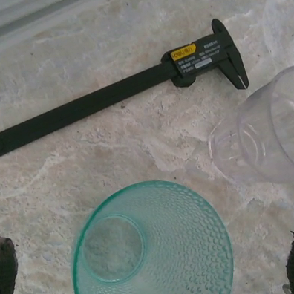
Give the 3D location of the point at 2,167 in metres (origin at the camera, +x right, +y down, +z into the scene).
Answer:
(-0.102, 0.014, 0.206)

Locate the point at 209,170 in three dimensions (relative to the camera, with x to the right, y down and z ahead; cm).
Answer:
(5.6, 2.1, 26.2)

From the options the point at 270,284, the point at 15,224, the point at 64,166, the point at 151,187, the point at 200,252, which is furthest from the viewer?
the point at 270,284

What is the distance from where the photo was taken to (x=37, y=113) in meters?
0.223

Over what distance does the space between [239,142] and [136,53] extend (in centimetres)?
12.4

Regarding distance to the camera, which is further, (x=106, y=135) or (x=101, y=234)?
(x=106, y=135)

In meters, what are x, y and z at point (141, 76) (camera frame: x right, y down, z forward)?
(-0.005, -0.060, 0.250)

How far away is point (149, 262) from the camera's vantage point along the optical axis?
0.215m

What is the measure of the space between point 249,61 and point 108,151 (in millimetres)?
188

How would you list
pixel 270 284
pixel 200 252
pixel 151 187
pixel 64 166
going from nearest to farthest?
pixel 151 187, pixel 200 252, pixel 64 166, pixel 270 284

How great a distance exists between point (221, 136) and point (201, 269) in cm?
12.2

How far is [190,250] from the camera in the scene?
0.562 feet

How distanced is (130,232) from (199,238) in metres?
0.075

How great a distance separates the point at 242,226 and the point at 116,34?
0.207 metres

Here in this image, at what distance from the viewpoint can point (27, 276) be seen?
194 millimetres

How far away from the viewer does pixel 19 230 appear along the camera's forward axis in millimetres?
200

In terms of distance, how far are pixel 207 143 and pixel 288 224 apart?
114mm

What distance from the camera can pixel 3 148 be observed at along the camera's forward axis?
20.5cm

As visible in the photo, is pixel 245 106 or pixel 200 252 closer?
pixel 200 252

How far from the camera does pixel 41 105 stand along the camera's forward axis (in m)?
0.226

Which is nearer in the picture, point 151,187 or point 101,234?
point 151,187

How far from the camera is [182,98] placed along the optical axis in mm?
272

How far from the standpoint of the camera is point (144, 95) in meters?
0.259
